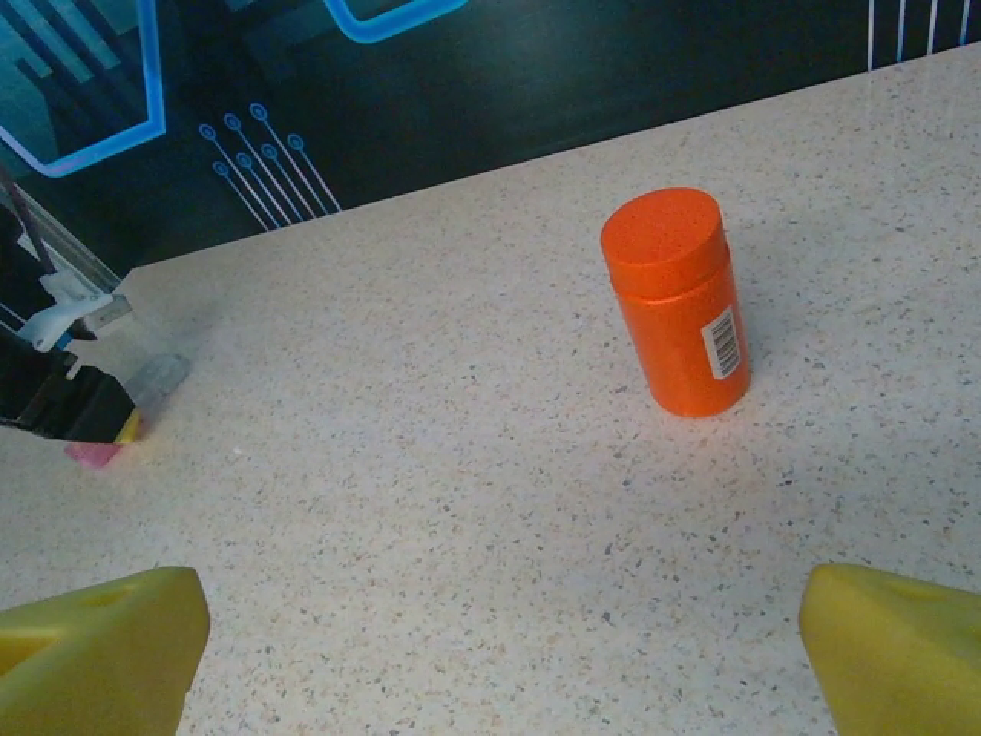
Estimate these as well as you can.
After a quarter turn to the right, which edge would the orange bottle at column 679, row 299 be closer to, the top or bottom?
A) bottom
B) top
A
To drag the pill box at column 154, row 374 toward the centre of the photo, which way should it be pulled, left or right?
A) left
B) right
B
